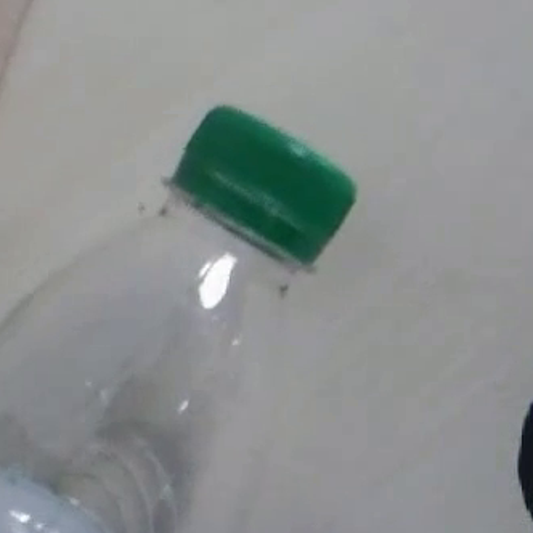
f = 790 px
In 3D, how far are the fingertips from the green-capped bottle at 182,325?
Approximately 6.0 centimeters
